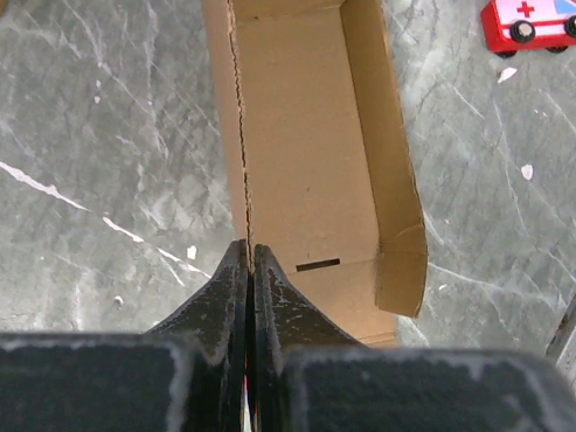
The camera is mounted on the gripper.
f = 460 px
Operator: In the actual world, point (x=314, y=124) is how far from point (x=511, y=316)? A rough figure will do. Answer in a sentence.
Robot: It's about 0.19m.
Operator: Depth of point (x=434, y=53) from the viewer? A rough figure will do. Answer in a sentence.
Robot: Point (x=434, y=53) sits about 0.33m away.
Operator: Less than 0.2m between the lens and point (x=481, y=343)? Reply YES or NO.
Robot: NO
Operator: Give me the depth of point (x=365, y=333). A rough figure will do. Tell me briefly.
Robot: Maybe 0.33m.
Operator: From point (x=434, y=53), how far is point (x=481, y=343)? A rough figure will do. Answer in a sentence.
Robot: The distance is about 0.21m.
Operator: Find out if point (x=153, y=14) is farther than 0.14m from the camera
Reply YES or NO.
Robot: YES
